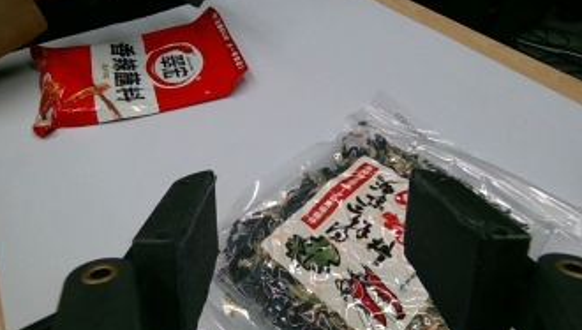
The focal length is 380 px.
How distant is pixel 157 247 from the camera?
6.8 centimetres

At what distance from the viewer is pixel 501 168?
0.323m

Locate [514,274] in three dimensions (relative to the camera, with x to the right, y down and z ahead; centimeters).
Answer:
(4.1, 2.0, 7.1)

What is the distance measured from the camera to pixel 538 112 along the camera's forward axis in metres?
0.372

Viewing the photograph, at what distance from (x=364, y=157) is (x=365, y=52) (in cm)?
19.1

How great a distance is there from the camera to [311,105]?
0.383 metres

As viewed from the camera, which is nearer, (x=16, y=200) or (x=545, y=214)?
(x=545, y=214)

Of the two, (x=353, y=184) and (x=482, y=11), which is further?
(x=482, y=11)

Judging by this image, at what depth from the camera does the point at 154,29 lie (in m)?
0.491

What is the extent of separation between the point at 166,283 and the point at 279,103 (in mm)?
327

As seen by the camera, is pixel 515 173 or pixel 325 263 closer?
pixel 325 263

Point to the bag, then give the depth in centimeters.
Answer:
(348, 269), 24.1 centimeters

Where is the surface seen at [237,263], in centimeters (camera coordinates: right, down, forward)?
(-3.5, 6.4, 24.6)

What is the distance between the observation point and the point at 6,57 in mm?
448

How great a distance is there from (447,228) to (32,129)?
0.399 metres

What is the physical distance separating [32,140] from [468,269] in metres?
0.392

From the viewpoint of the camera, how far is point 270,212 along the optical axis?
269 mm

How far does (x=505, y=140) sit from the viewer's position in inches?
13.62
